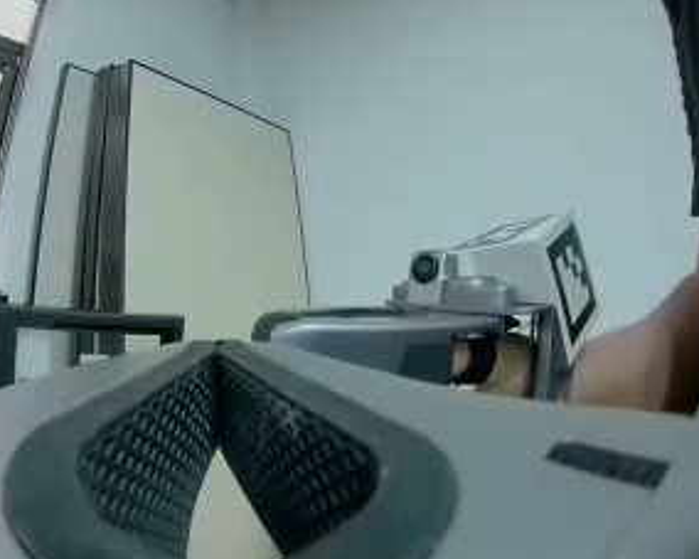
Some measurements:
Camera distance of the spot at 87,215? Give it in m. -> It's 0.925 m away.
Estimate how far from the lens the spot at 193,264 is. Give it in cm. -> Approximately 105.0 cm.
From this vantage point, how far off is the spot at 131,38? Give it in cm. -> Estimated at 109.6 cm.
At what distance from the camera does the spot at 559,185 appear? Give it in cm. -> It's 125.4 cm away.
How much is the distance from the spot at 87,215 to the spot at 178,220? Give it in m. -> Roughly 0.296 m.
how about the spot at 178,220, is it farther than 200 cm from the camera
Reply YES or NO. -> NO
